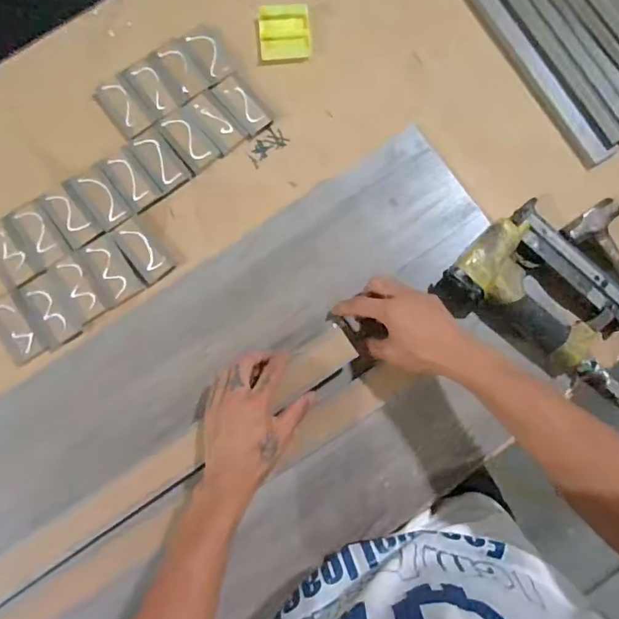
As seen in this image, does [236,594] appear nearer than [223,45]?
Yes

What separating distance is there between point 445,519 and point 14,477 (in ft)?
1.520

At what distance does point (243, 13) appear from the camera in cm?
59.4

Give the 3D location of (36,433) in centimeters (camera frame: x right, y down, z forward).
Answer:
(-29.3, 13.3, 51.3)

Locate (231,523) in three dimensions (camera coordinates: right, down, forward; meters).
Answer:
(-0.068, 0.188, 0.416)

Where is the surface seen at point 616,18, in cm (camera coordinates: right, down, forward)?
(36.8, -34.9, 54.7)

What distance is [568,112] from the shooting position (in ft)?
1.890

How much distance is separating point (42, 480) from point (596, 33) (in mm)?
821

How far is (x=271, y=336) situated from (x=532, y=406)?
0.300 meters

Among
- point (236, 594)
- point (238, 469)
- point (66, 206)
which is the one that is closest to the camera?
point (238, 469)

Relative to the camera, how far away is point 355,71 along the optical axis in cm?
59.3

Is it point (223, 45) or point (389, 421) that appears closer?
point (389, 421)

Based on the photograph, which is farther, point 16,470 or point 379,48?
point 379,48

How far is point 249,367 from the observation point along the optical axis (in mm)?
469

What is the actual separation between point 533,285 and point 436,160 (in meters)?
0.190

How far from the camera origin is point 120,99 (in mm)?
578

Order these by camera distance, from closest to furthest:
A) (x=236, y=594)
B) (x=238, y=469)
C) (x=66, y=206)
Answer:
(x=238, y=469) → (x=236, y=594) → (x=66, y=206)

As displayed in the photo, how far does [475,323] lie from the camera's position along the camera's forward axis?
0.542m

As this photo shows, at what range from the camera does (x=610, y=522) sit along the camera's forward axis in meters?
0.363

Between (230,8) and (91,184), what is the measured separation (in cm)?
28.8

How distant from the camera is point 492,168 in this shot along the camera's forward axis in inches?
23.23

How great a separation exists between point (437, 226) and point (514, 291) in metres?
0.121

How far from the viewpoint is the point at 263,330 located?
0.575m
